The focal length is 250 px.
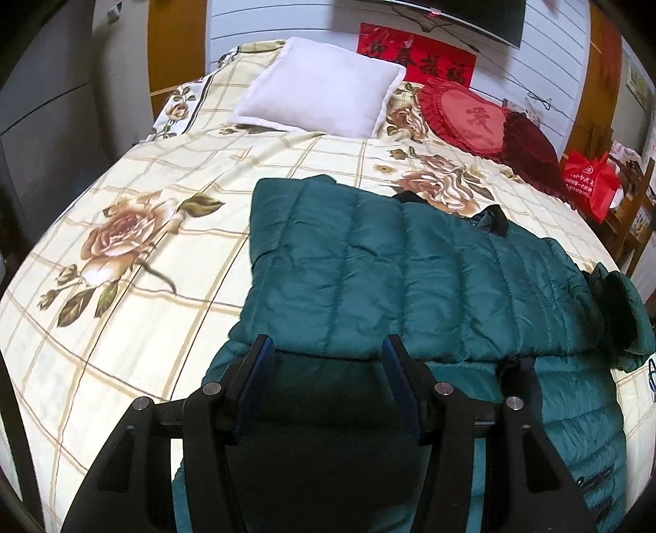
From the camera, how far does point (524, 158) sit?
70.4cm

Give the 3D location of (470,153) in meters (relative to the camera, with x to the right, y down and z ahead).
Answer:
(0.529, -0.449, 0.749)

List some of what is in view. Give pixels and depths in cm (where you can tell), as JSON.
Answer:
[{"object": "dark red cushion", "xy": [528, 143]}, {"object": "floral bed cover", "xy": [123, 246], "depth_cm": 24.5}, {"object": "white pillow", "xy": [324, 98], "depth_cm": 53.1}, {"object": "dark green quilted puffer jacket", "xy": [409, 266], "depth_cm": 18.8}, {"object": "red heart cushion", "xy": [472, 116], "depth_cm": 71.1}, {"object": "red bag", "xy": [591, 184]}]

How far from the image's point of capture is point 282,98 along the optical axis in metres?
0.525

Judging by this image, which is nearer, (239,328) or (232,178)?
(239,328)

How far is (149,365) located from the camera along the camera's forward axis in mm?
158

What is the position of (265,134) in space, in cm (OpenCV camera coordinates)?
(-15.2, -34.2, 53.2)

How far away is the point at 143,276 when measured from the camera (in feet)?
0.712

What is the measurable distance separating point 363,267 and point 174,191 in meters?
0.327

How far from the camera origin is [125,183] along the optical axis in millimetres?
336

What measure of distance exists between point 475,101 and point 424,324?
104.1cm

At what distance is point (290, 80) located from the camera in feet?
1.699

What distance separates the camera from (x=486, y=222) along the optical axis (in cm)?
29.0

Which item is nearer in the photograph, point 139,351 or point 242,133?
point 139,351

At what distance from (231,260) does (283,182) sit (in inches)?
3.72

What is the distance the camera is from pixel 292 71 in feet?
1.694

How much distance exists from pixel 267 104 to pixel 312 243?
1.819ft

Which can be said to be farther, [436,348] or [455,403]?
[436,348]
